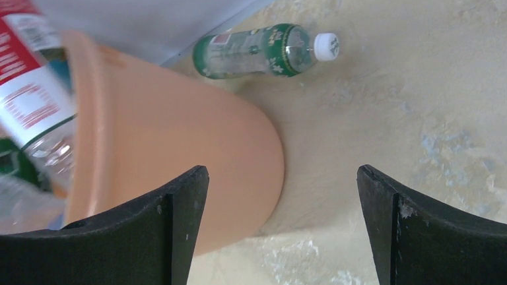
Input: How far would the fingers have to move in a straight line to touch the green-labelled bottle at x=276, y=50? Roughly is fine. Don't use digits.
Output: twenty-two centimetres
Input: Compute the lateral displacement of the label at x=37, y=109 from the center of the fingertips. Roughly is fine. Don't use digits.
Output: left by sixteen centimetres
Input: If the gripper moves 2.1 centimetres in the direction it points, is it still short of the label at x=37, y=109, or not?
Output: yes
